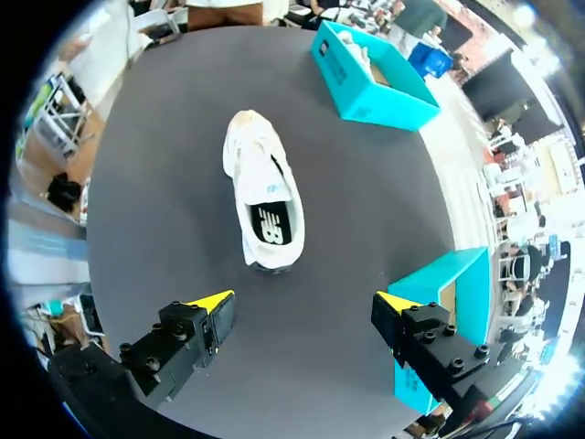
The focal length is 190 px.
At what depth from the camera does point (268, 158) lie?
0.253 metres

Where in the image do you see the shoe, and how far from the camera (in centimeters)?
(263, 197), 24.0 centimeters

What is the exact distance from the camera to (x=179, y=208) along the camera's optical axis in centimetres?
28.9

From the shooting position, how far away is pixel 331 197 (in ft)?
1.241

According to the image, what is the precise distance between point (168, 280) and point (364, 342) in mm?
403

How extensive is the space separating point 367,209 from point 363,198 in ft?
0.084

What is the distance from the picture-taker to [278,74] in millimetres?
404

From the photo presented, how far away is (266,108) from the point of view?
14.68 inches

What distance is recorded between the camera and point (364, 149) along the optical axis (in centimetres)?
42.9

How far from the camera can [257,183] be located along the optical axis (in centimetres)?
23.6

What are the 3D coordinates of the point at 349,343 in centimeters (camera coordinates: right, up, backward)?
(9.1, -24.3, -33.5)

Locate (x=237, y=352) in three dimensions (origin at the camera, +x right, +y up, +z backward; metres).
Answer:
(-0.121, -0.227, -0.273)

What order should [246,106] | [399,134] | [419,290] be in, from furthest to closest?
[399,134] → [246,106] → [419,290]

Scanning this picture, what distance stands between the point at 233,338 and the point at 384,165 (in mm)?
501

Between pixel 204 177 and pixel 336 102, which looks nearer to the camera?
pixel 204 177

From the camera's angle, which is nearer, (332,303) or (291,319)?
(291,319)

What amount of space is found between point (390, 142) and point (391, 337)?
52.3cm

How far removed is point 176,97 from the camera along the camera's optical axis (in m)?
0.313
